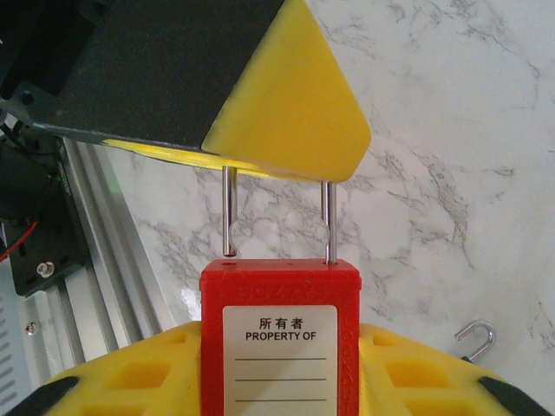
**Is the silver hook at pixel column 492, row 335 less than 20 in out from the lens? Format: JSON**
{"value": true}

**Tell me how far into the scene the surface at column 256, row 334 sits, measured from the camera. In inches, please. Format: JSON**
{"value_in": 3.1}

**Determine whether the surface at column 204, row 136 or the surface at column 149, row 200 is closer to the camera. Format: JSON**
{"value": "surface at column 204, row 136"}

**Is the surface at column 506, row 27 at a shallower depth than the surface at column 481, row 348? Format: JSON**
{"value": false}

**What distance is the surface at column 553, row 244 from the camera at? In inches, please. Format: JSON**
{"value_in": 8.9}

